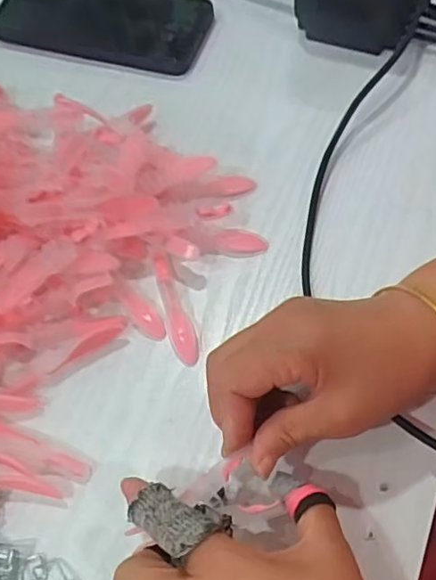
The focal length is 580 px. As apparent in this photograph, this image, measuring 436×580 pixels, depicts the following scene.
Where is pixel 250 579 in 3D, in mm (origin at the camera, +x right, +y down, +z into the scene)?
(13, 118, 217)

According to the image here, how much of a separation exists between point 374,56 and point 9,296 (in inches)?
12.36

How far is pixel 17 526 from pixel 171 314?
14.4 centimetres

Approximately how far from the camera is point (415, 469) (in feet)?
0.93

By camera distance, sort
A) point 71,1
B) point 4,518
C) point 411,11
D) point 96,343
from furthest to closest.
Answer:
point 71,1
point 411,11
point 96,343
point 4,518

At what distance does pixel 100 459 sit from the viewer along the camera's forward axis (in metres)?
0.32

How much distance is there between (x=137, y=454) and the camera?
1.029 feet

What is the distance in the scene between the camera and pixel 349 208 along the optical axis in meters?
0.39

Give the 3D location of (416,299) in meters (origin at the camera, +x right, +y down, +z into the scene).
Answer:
(0.096, 0.005, 0.273)

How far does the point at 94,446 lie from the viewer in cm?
32.1

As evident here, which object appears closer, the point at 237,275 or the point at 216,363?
the point at 216,363

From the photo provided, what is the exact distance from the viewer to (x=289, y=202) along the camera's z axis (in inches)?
15.70

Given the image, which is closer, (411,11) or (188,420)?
(188,420)

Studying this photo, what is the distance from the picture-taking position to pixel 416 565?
10.18 inches

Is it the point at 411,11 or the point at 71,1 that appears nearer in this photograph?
the point at 411,11

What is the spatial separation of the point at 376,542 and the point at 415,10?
1.252 feet

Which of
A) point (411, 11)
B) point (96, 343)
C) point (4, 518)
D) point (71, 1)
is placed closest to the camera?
point (4, 518)

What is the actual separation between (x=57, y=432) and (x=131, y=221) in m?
0.13

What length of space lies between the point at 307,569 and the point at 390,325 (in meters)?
0.12

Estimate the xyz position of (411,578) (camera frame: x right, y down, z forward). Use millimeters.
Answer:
(95, 142, 255)

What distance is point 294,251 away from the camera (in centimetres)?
37.4

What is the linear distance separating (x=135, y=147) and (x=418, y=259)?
0.20 m

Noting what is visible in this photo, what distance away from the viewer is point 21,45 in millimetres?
512
